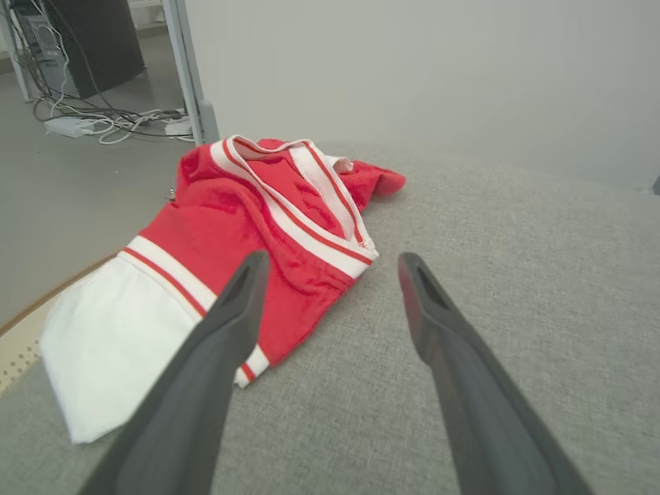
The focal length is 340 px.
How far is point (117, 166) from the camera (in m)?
1.08
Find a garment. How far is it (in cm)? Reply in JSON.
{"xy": [232, 235], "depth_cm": 20.1}
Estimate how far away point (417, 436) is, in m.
0.15
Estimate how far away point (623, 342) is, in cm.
17.7
